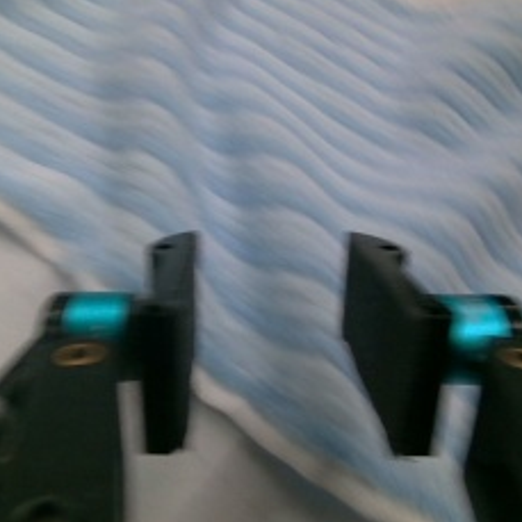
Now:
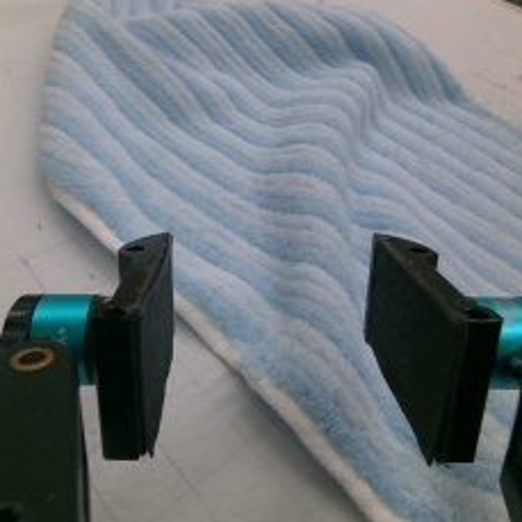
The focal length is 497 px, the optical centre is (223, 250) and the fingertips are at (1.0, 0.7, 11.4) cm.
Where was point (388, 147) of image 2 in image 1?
[244, 24]
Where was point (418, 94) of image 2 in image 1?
out of view
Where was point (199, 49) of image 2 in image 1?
out of view
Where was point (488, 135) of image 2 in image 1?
[354, 7]
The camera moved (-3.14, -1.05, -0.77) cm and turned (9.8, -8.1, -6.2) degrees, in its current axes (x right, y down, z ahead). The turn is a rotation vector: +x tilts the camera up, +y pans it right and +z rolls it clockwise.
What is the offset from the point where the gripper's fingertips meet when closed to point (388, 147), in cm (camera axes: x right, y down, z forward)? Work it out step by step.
Same point in image 1: (244, 24)
Lens distortion: small
With the camera's turn undone = (244, 24) rotated by (-9.8, 8.1, 6.2) degrees = (331, 124)
Parallax in x = 331 - 388 = -57 px
Pixels from centre = 331 - 223 = 108 px
Depth = (focal length * move right - pixels from centre * move ahead) / parallax = (497 * (-3.14) - 108 * (-0.77)) / (-57) = (-1560.58 - (-83.16)) / (-57) = -1477.42 / (-57) = 25.9 cm
Right of the camera = (x - centre x) * depth / focal length = (388 - 223) * 25.9 / 497 = 8.6 cm
Down from the camera = (y - centre y) * depth / focal length = (147 - 250) * 25.9 / 497 = -5.4 cm
Offset = (right, down, depth) - fingertips = (8.6, -5.4, 25.9) - (1.0, 0.7, 11.4) = (7.6, -6.1, 14.5) cm
Between the fingers? no
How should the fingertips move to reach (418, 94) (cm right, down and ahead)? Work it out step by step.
Same point in image 1: out of view, so can't triangulate
Estimated depth ≈ 29.4 cm
Right of the camera = (x - centre x) * depth / focal length = (418 - 223) * 29.4 / 497 = 11.5 cm
Down from the camera = (y - centre y) * depth / focal length = (94 - 250) * 29.4 / 497 = -9.2 cm
Offset = (right, down, depth) - fingertips = (11.5, -9.2, 29.4) - (1.0, 0.7, 11.4) = (10.5, -9.9, 18.0) cm
Between the fingers? no
